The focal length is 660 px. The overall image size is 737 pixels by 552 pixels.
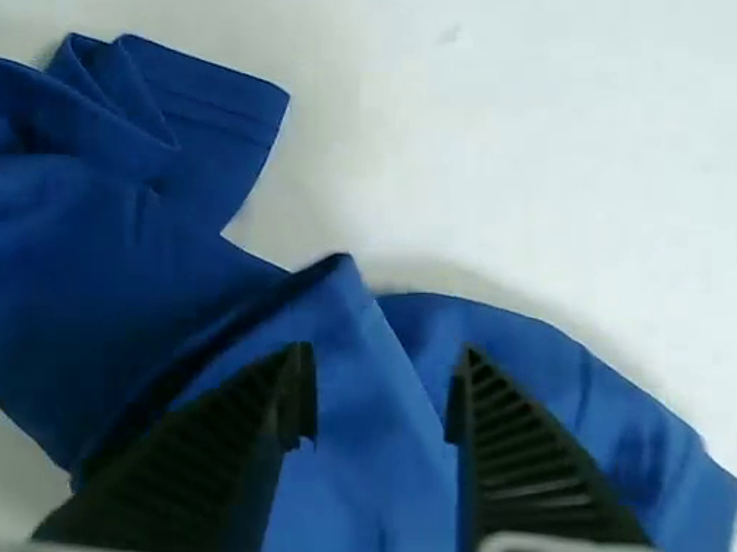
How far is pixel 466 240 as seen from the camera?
0.655ft

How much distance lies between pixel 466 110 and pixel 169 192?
0.302ft

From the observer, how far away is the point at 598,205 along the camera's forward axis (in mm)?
204

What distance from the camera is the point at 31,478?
0.618 feet

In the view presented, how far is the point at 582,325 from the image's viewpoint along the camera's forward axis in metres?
0.20

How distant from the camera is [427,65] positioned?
19.9cm

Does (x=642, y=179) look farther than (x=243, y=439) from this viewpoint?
Yes

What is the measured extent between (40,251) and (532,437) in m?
0.14

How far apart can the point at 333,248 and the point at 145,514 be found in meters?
0.12

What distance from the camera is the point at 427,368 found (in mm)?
184

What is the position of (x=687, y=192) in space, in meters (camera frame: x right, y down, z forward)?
(0.099, -0.026, 0.207)

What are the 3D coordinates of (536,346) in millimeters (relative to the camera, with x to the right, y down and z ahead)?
(50, 21, 196)

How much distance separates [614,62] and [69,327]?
0.580 feet

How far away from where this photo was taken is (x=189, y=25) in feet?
0.64

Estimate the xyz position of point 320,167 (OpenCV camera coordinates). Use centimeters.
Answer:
(-1.4, -3.2, 19.6)

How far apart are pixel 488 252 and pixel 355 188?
0.147 ft

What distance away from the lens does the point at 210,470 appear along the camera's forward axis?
9.8 cm

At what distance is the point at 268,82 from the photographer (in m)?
0.20

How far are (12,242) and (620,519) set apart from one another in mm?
160

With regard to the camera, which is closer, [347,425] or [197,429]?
[197,429]

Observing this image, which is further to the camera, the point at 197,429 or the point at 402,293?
the point at 402,293
